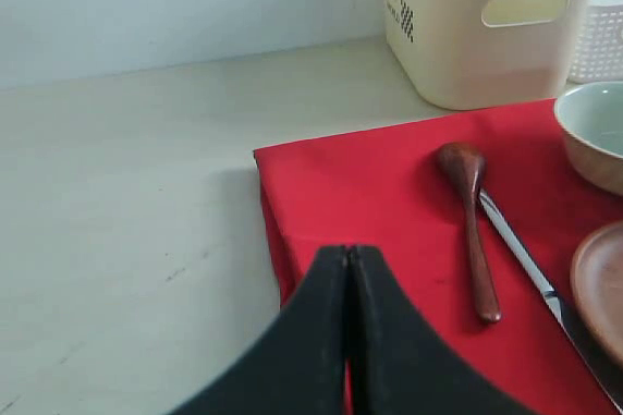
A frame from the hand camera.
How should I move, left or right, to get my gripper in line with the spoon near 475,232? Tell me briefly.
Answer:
Should be right.
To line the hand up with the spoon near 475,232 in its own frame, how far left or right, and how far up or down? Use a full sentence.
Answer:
It's 8.7 centimeters to the right and 11.7 centimeters down in the gripper's frame.
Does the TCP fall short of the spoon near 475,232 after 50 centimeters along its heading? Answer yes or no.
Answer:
No.
